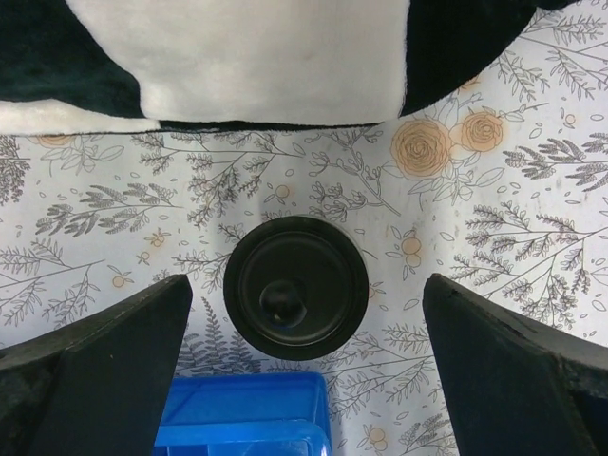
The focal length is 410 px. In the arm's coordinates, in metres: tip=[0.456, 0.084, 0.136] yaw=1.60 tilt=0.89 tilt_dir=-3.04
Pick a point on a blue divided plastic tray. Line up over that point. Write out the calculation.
Blue divided plastic tray: pixel (234, 415)
Going straight down, the gripper lands at: (309, 277)
Offset right in the picture ~ -0.042 m
Offset up in the picture ~ -0.076 m
Picture right, in the arm's axes = (cos(yaw), sin(yaw)) = (cos(1.60), sin(1.60)) = (-0.029, 1.000)
Picture up, in the arm's axes = (-sin(yaw), cos(yaw)) = (-1.000, -0.029)
Move = offset right * picture right + offset up * picture up = -0.042 * (-0.029, 1.000) + (-0.076) * (-1.000, -0.029) = (0.077, -0.040) m
New position = tip + move = (0.456, 0.084) + (0.077, -0.040) = (0.533, 0.044) m
Distance to move = sqrt(0.077**2 + (-0.040)**2) = 0.087 m
Lined up before the move (within 0.02 m)? 0.087 >= 0.02, so no
